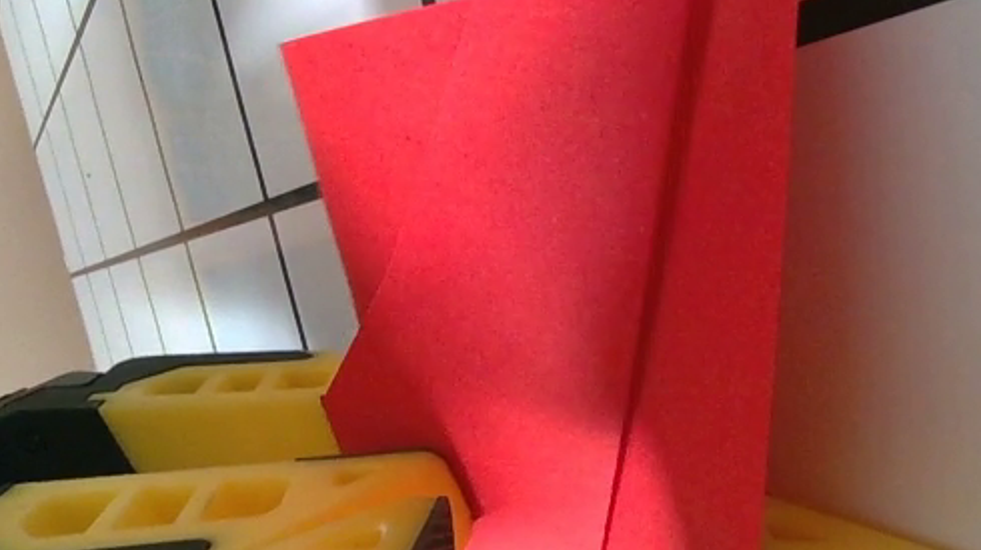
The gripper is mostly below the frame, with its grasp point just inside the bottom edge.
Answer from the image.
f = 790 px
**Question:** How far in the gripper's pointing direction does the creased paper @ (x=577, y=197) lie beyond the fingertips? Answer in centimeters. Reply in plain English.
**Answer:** The forward distance from the fingertips along the gripper's axis to the creased paper @ (x=577, y=197) is 0.7 centimeters.

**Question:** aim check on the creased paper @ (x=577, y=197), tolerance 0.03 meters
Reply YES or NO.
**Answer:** NO

